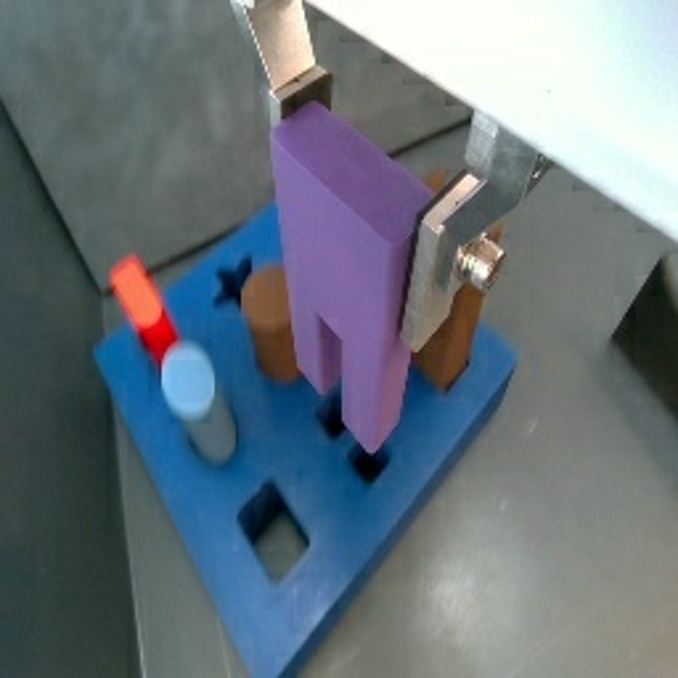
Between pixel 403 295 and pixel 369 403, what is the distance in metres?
0.049

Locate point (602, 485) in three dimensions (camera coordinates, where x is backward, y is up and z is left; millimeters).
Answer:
(-299, -79, -197)

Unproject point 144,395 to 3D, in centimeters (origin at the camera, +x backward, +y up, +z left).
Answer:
(-30.1, -2.9, 13.6)

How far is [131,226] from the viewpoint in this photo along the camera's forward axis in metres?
0.409

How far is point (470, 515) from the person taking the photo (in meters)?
0.297

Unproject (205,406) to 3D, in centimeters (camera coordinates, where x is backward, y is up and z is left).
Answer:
(-23.7, -2.8, 7.2)

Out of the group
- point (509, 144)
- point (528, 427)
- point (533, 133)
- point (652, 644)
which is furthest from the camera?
point (528, 427)

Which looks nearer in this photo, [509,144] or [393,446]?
[509,144]

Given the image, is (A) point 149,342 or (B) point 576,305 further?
(B) point 576,305

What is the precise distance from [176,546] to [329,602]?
0.432ft

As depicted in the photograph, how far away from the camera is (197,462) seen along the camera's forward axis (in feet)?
0.904

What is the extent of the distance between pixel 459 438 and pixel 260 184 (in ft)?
0.940

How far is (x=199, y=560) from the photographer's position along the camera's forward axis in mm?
248

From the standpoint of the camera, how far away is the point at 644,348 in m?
0.324

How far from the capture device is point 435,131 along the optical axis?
48.0 cm

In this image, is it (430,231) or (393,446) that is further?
(393,446)

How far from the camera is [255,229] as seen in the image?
1.209 feet

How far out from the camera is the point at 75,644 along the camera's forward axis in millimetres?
237

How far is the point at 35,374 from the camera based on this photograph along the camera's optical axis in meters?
0.292

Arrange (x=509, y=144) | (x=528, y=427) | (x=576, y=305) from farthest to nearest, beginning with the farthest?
(x=576, y=305), (x=528, y=427), (x=509, y=144)

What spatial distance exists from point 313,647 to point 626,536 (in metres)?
0.220

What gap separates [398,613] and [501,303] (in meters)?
0.221

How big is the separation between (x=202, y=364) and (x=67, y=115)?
270 mm
